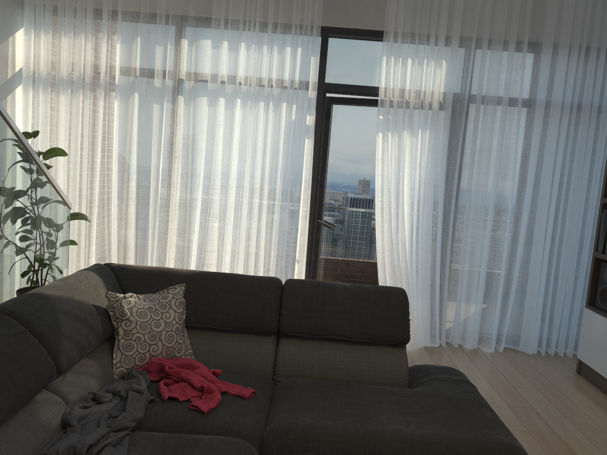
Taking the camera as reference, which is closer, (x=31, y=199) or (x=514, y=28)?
(x=31, y=199)

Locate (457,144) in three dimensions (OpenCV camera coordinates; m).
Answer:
(1.19, -0.64, 4.06)

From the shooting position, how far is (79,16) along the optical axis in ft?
13.2

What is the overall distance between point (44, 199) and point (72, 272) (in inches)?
76.9

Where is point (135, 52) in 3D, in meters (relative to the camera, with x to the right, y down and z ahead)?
(-1.33, -1.38, 4.15)

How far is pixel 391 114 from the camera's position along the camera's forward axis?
4100 millimetres

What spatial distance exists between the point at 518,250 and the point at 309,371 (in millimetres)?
2393

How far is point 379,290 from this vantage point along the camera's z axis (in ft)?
8.90

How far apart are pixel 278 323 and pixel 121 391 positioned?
0.82 metres

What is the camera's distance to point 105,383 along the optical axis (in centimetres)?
214

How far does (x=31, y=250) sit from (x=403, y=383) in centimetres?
184

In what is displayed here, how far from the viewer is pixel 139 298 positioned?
2444mm

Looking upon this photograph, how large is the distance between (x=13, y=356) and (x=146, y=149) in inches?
110

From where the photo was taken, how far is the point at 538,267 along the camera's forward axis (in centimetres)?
414

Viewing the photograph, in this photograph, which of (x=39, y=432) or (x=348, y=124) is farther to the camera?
(x=348, y=124)

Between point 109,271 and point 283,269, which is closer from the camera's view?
point 109,271

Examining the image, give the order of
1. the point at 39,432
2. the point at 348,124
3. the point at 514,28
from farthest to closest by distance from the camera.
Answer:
the point at 348,124
the point at 514,28
the point at 39,432

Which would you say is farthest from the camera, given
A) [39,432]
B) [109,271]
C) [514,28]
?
[514,28]

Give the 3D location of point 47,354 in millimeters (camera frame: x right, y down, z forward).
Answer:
(-888, 440, 1820)

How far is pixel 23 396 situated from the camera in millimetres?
1626

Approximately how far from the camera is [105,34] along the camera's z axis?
4020 millimetres

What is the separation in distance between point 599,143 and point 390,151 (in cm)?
161

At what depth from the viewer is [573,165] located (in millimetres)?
4164
